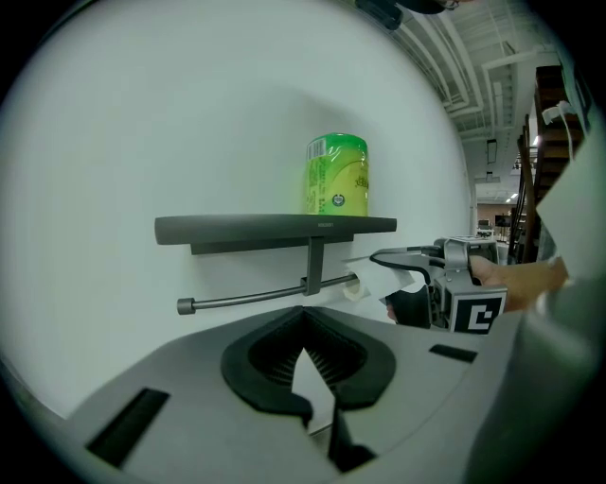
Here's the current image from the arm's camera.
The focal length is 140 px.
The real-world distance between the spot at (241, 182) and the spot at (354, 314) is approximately 36.6 cm.
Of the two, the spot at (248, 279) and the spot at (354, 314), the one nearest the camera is the spot at (248, 279).
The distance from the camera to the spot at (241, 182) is 18.3 cm.
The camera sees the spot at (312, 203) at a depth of 17.8 cm.
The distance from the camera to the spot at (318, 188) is 16.8 cm.
